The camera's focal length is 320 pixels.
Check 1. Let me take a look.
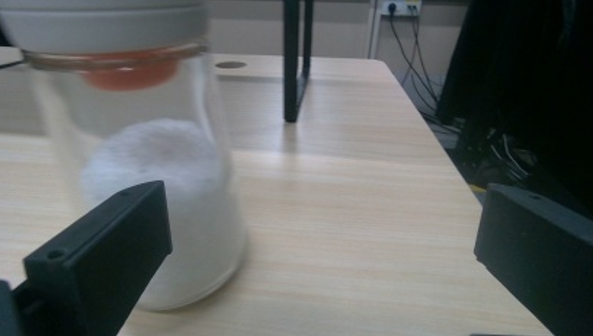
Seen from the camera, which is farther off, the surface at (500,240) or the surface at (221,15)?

The surface at (221,15).

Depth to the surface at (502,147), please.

134.8 centimetres.

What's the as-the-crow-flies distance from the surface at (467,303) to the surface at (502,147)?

146.3 centimetres.

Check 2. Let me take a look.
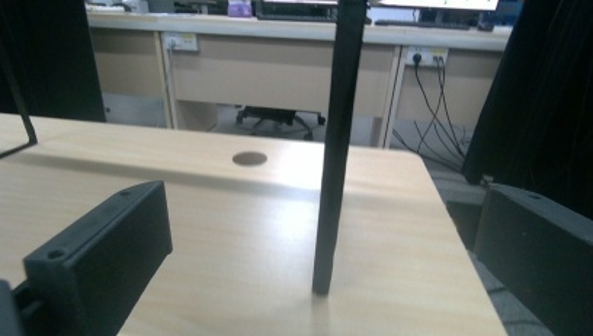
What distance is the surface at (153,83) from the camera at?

173.6 centimetres.

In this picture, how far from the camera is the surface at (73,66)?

131.0 centimetres.

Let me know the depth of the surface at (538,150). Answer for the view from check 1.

117.6 centimetres.

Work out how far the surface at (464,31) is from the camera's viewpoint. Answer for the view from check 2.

145.9 centimetres.

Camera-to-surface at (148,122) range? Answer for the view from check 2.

237.0 centimetres.

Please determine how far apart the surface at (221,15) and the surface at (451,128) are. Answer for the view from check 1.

123.9 centimetres.

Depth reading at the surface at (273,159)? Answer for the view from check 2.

45.1 centimetres.

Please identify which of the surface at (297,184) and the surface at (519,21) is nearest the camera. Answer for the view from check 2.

The surface at (297,184).

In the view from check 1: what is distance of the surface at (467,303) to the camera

13.3 centimetres.

